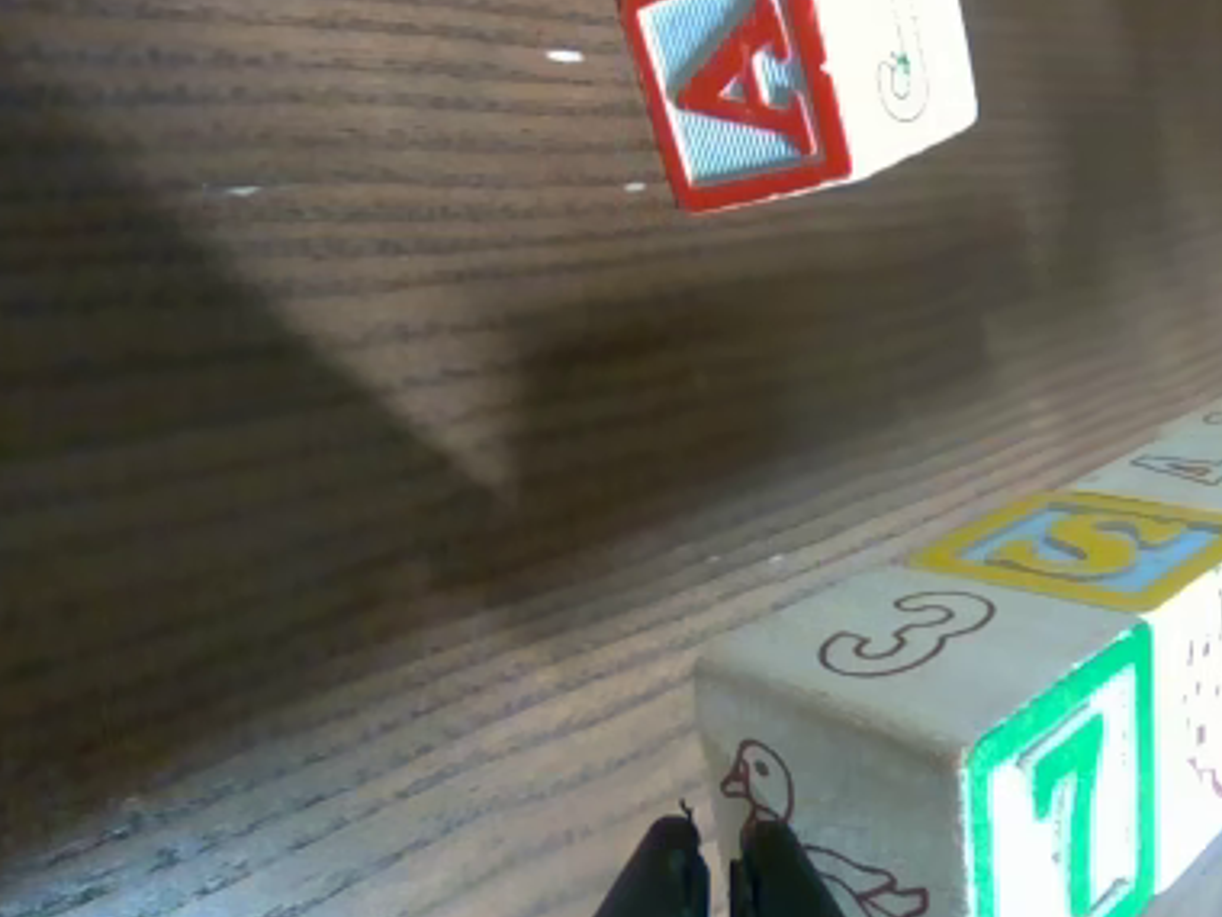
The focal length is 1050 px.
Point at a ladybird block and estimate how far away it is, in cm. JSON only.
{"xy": [792, 30], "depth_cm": 11.7}
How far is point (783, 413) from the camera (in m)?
0.161
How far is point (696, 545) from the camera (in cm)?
14.9
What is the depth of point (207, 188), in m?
0.098
